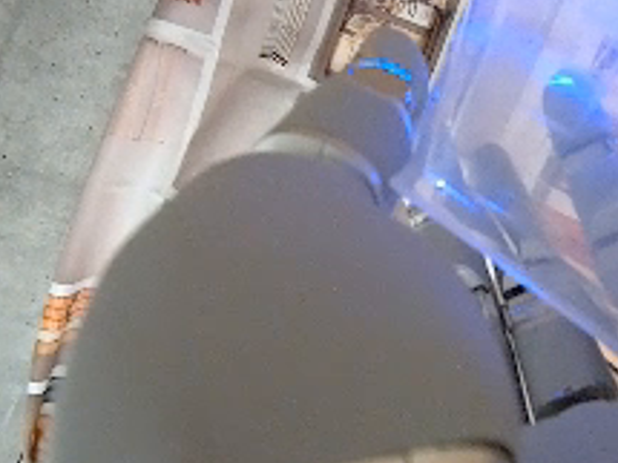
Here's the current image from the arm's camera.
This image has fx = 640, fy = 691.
Operator: Of the surface at (179, 33) and the surface at (84, 122), which sits deeper in the scene?
Robot: surface at (84, 122)
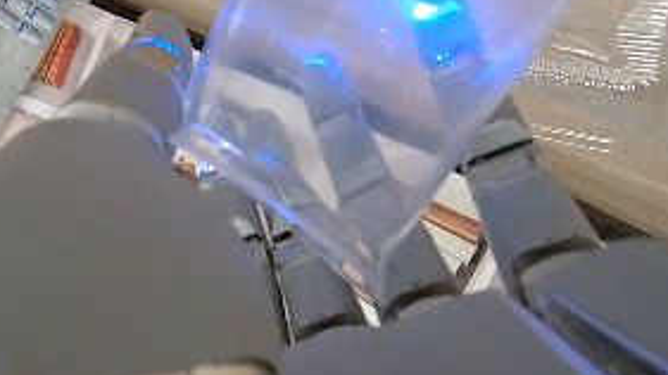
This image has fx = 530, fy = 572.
Operator: Of the surface at (633, 91) and the surface at (41, 70), which sits deeper in the scene?
Robot: surface at (41, 70)
